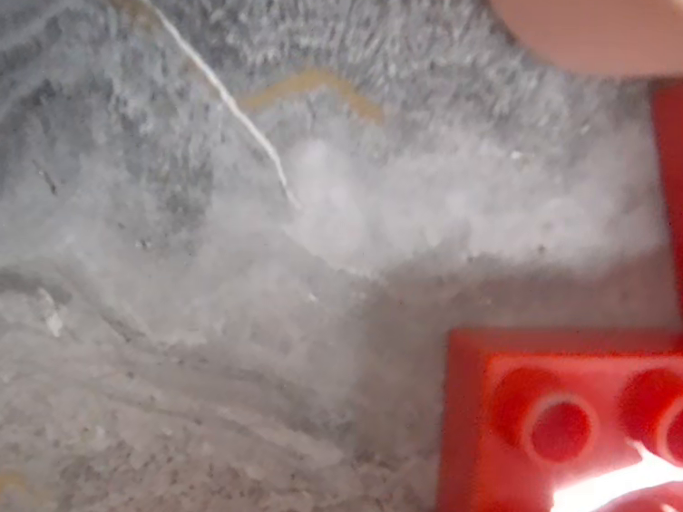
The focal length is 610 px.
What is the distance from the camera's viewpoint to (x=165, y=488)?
0.296 ft

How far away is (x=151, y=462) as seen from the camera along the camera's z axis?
0.09 m

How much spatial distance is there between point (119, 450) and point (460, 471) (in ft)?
0.17

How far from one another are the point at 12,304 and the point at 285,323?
4.0cm

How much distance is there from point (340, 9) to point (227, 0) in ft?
0.05

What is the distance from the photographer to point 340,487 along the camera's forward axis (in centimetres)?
9.3

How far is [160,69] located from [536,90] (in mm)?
52

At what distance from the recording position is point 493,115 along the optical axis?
0.302 feet

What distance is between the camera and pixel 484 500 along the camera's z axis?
0.246 feet

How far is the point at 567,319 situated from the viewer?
94 millimetres

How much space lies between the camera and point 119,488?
0.09 metres

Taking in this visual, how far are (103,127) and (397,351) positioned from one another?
51mm

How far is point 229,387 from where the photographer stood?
9.0cm

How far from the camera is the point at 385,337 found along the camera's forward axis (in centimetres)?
9.2

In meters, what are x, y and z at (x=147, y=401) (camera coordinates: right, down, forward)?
(-0.030, 0.021, 0.089)

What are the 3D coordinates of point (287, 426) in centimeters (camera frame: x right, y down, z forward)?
(-0.9, 2.5, 9.1)

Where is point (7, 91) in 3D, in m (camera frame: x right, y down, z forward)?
(-0.046, -0.020, 0.086)
